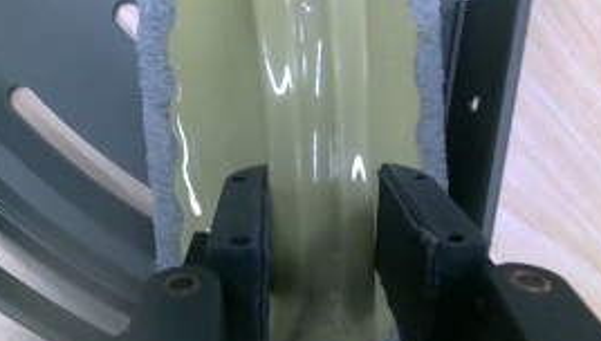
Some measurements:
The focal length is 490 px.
Which is nearer to us in this shot, the scrubber at (x=301, y=32) or the spot at (x=456, y=81)? Answer in JSON.
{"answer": "scrubber at (x=301, y=32)"}

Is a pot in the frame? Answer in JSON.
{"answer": false}

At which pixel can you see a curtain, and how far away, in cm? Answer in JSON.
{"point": null, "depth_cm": null}

I'm wondering how far the spot at (x=505, y=137) is from the spot at (x=474, y=236). In cm, please. Answer in JSON.
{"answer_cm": 5.4}

I'd like the distance from the camera to the spot at (x=48, y=324). In cm, please. Answer in JSON.
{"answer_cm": 12.0}

